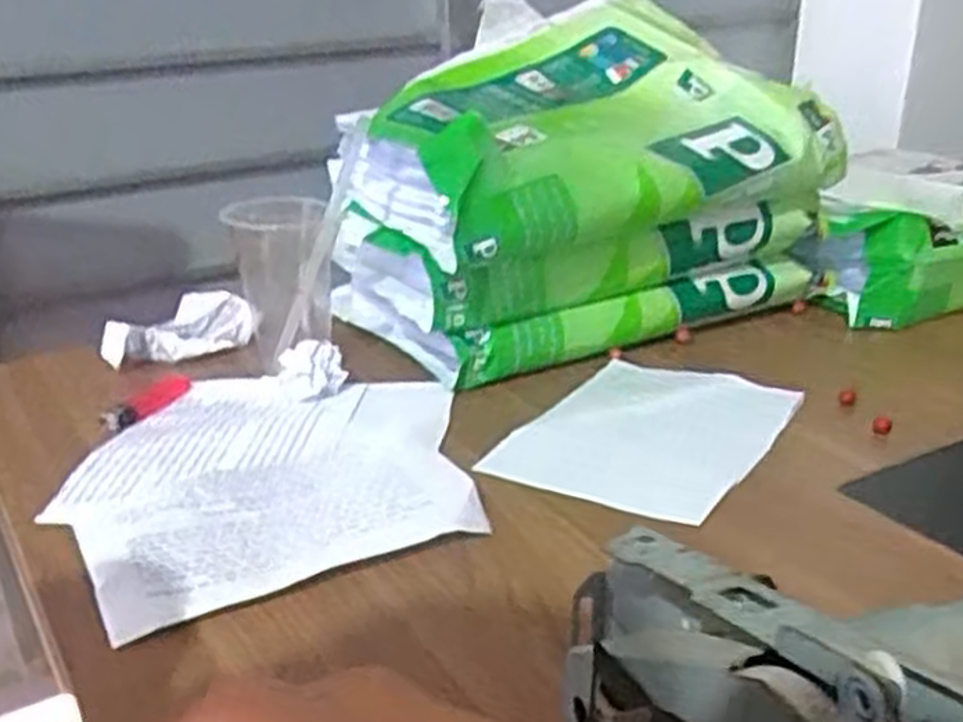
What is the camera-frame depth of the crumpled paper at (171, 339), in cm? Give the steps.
Opposite edges: (99, 349), (254, 311)
Real size across the line of sight ≈ 12.6 cm
Apparent size = √((254 - 99)² + (349 - 311)²) = 160 px
Focal length ≈ 1020 px
Depth = focal length × real size / apparent size = 1020 × 12.6 / 160 = 80.3 cm
